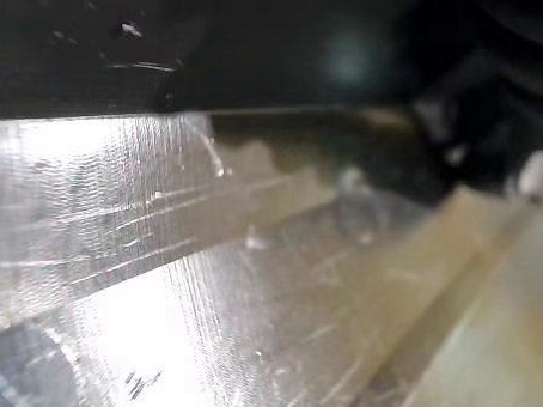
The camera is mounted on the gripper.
How much is the distance from point 5,277 to point 29,104 (cm)?
Answer: 2.1
Tell me the distance from the viewpoint to point 406,11. Report lengths in cm.
Answer: 6.1
Estimate the camera's range to point 394,35. Report lengths in cm.
Answer: 6.6
Check whether the distance from the camera to point 115,53 exceeds 2.4 cm.
Answer: Yes.
Can you see whether point 29,104 or point 409,54 is farther from the camera?
Answer: point 409,54
From where this photo was taken, how far away is point 5,277 (cm)?
Answer: 4.5
